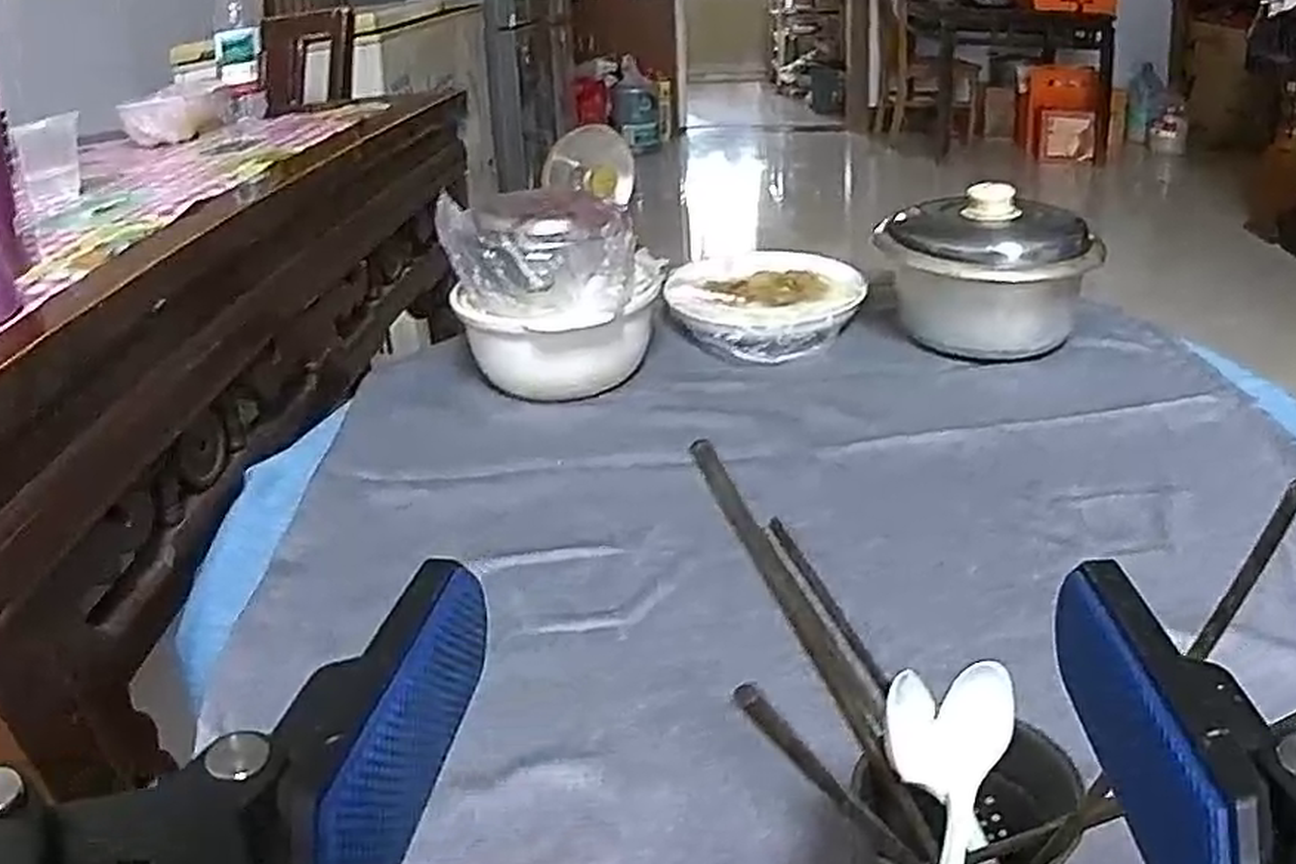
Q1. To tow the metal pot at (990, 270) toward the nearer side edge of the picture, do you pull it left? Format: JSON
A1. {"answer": "no"}

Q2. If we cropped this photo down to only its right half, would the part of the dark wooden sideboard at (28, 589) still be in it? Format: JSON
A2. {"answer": "no"}

